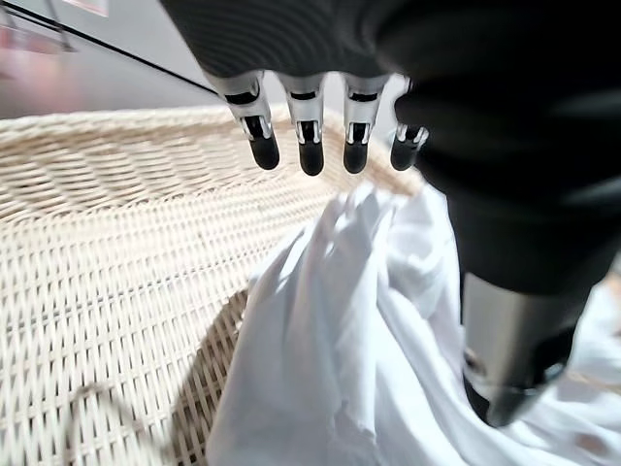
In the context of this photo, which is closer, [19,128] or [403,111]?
[403,111]

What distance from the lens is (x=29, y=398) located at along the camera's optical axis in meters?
0.171

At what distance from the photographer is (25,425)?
0.164 meters

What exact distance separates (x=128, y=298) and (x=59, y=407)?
0.072 m

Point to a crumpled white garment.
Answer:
(359, 331)

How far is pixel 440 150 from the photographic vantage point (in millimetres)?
60

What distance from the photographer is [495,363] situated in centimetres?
8.1

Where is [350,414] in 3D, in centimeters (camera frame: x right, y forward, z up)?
(1.6, 15.0, -8.1)

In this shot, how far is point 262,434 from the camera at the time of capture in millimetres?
166

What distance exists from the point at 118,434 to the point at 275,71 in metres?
0.204

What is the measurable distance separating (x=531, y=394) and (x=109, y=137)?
12.19 inches

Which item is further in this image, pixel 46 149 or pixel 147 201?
pixel 147 201

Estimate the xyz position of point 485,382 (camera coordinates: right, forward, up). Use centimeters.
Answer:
(4.8, 8.7, -3.8)

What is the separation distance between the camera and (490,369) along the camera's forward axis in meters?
0.083

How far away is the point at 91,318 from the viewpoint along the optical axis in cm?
20.3

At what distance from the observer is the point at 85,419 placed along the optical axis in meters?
0.173

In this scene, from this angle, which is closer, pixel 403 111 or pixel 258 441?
pixel 403 111

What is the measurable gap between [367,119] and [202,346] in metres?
0.178
